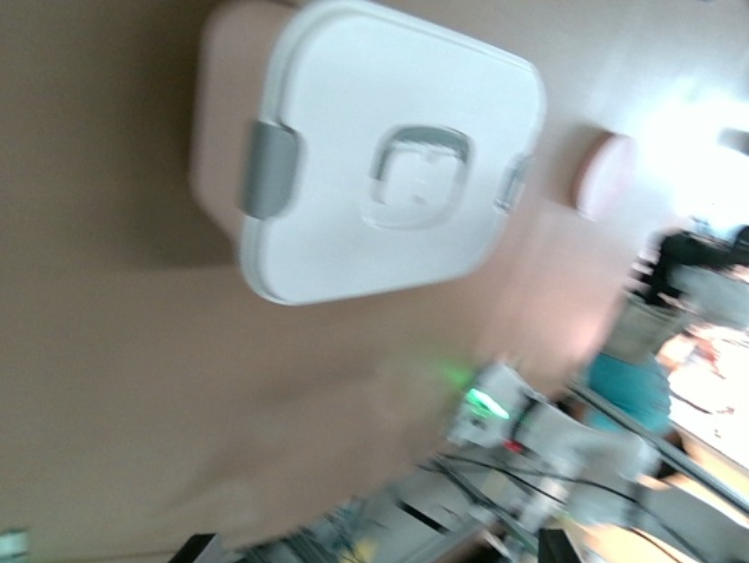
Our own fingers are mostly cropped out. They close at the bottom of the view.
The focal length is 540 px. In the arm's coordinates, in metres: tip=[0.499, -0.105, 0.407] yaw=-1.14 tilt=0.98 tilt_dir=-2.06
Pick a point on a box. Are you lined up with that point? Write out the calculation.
Box: at (387, 154)
Where the gripper would land if it went straight down: (7, 122)
Gap right in the picture ≈ 0.222 m
Gap up in the picture ≈ -0.050 m
Picture right, in the arm's axes = (cos(yaw), sin(yaw)) = (cos(-1.14), sin(-1.14)) = (0.418, -0.909)
Picture up, in the arm's axes = (-sin(yaw), cos(yaw)) = (0.909, 0.418)
Move = gap right × picture right + gap up × picture up = 0.222 × (0.418, -0.909) + (-0.050) × (0.909, 0.418) = (0.047, -0.223) m
Goal = tip + move = (0.499, -0.105) + (0.047, -0.223) = (0.546, -0.328) m
Distance to move = √(0.047² + (-0.223)²) = 0.228 m
Lined up (within 0.02 m)? 0.228 ≥ 0.02, so no
